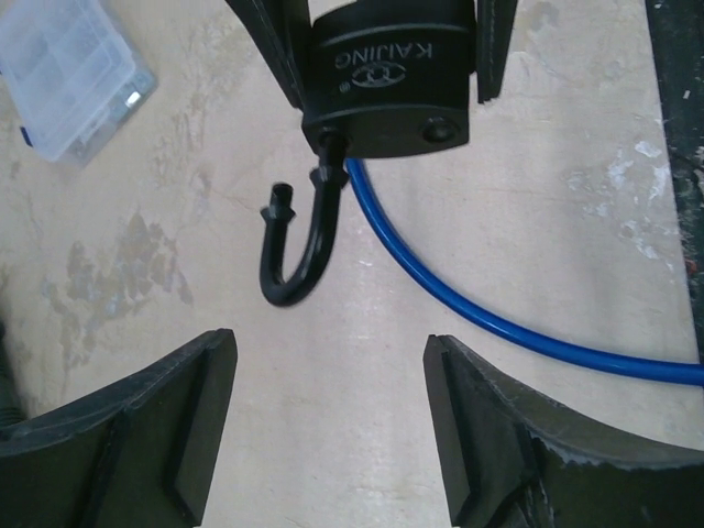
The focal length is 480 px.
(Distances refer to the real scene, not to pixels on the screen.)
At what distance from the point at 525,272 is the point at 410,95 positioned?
0.20 meters

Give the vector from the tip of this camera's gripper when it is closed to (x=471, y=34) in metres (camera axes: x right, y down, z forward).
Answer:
(0.044, -0.098, 0.001)

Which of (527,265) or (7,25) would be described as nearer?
(527,265)

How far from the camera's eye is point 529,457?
6.6 cm

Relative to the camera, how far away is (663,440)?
26.7 cm

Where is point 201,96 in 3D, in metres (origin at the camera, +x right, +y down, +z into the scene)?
(-0.141, -0.158, 0.446)

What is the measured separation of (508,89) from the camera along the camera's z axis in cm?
33.2

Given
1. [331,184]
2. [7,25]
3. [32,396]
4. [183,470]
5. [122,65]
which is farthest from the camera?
[7,25]

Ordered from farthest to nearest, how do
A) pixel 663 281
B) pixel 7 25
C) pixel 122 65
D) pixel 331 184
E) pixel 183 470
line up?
pixel 7 25 → pixel 122 65 → pixel 663 281 → pixel 331 184 → pixel 183 470

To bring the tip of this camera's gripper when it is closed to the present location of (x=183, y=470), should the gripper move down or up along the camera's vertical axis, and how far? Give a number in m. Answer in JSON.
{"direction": "down", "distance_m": 0.020}

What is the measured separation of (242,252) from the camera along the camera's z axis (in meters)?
0.40

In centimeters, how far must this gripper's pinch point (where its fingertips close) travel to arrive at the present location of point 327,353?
21.3

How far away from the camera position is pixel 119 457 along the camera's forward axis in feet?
0.24

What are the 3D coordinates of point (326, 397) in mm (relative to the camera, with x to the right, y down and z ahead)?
(-19, 99, 352)

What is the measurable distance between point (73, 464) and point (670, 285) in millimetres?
311

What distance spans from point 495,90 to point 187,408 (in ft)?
0.43

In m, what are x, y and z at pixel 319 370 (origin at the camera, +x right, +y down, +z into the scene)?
(-0.024, 0.080, 0.357)

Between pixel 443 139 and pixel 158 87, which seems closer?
pixel 443 139

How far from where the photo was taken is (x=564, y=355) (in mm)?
285

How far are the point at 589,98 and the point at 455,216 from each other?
115 millimetres

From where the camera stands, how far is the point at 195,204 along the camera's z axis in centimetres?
43.0

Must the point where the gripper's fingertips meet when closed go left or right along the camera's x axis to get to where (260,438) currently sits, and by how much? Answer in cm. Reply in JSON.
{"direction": "left", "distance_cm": 6.5}

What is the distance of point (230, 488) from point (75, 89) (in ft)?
1.31

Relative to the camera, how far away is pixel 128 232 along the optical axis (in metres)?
0.46

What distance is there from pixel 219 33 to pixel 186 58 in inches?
1.65

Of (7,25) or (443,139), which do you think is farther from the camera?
(7,25)

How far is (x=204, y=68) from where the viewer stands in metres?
0.45
